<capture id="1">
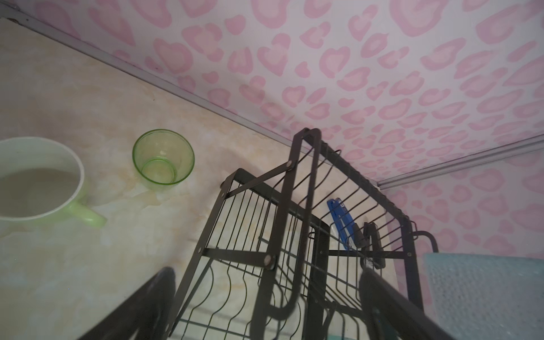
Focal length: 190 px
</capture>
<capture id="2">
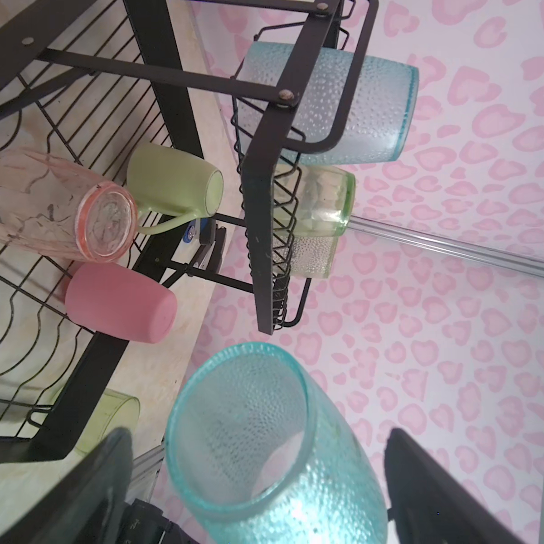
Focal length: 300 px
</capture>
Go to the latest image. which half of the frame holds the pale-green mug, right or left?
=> left
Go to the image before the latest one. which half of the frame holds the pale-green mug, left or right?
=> left
